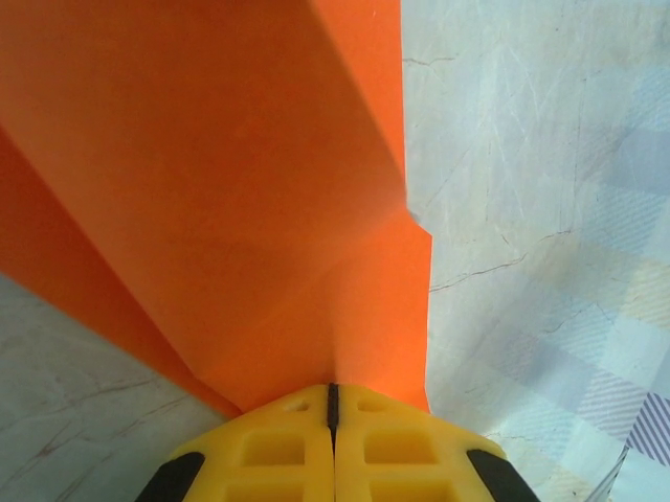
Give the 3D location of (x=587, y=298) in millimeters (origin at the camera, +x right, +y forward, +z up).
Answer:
(132, 207, -24)

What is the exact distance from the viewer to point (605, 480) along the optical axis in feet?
1.722

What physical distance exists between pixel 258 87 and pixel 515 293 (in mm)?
121

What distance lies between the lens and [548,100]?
117mm

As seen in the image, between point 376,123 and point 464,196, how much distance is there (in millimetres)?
39

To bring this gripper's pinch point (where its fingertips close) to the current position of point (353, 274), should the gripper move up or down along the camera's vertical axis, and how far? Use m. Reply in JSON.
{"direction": "up", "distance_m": 0.031}

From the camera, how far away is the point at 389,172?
8.3 centimetres

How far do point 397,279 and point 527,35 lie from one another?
0.068 metres

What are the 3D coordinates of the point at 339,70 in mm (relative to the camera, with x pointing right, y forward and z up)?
(2, 67, 30)

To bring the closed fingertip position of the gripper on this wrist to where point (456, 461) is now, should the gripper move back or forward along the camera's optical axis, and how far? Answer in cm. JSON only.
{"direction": "back", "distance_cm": 3.2}

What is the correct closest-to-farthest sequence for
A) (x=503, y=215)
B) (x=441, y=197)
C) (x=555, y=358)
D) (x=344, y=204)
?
1. (x=344, y=204)
2. (x=441, y=197)
3. (x=503, y=215)
4. (x=555, y=358)

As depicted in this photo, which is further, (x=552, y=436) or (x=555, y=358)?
(x=552, y=436)

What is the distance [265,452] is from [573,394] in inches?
9.92

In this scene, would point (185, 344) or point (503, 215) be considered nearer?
point (185, 344)

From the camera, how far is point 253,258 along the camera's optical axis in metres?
0.069

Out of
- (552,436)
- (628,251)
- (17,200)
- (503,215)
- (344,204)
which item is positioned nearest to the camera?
(17,200)

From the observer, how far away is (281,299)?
75 mm

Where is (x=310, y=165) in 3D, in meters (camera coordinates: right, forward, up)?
(-0.003, 0.070, 0.015)

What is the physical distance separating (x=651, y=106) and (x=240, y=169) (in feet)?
0.649

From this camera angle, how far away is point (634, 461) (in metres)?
0.567

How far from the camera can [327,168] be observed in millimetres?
73

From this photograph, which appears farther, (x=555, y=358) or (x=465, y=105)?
(x=555, y=358)

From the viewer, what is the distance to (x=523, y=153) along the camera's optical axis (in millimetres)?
117

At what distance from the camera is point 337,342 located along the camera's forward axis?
0.088 meters

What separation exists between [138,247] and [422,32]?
0.064 meters

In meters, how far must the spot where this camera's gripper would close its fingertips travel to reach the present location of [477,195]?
0.065

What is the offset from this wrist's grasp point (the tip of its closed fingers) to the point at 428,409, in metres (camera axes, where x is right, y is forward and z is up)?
(0.031, 0.037, -0.015)
